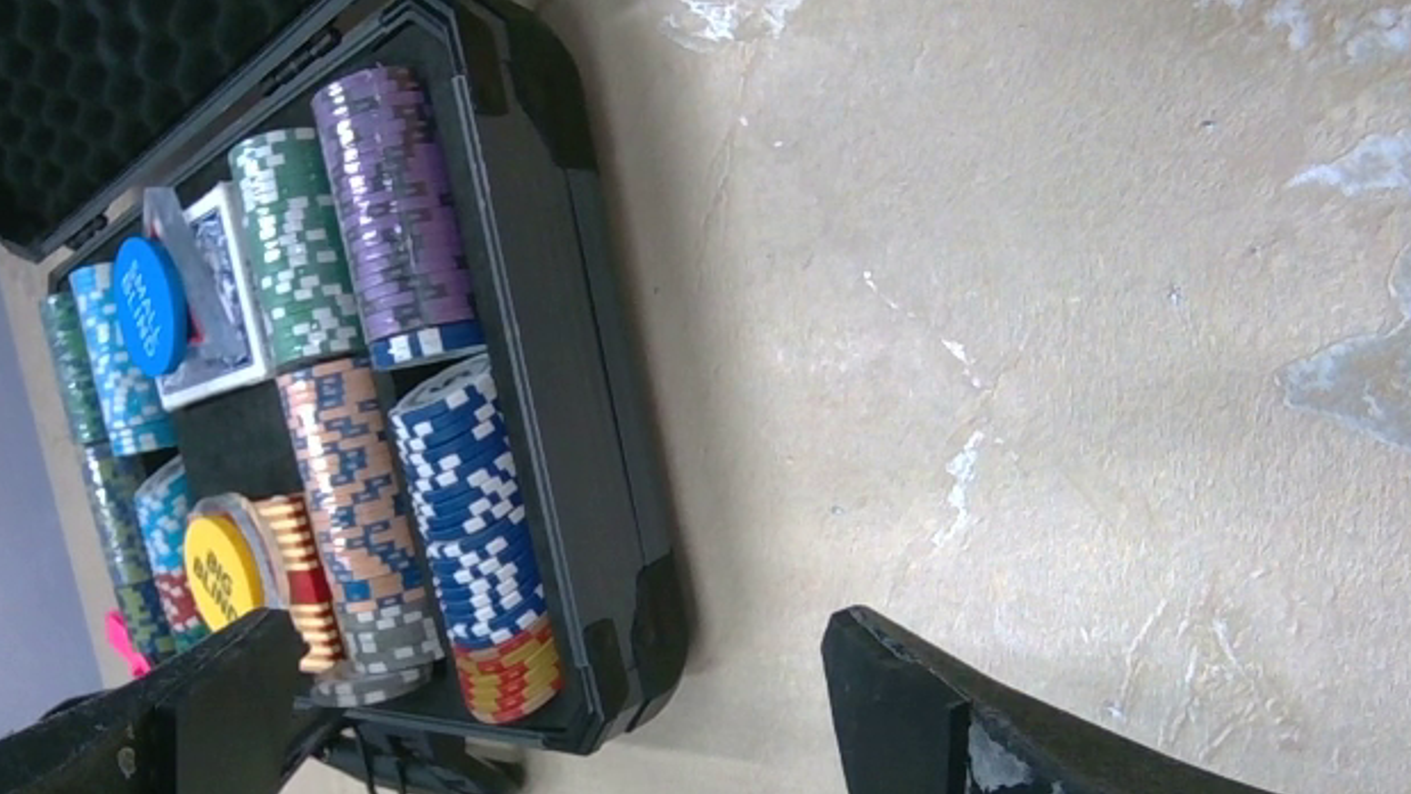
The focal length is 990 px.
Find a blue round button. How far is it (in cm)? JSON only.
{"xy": [151, 300], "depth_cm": 34.8}
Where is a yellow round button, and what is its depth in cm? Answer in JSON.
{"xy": [226, 585], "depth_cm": 35.6}
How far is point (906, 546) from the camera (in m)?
0.249
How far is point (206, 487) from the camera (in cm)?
40.2
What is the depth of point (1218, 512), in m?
0.199
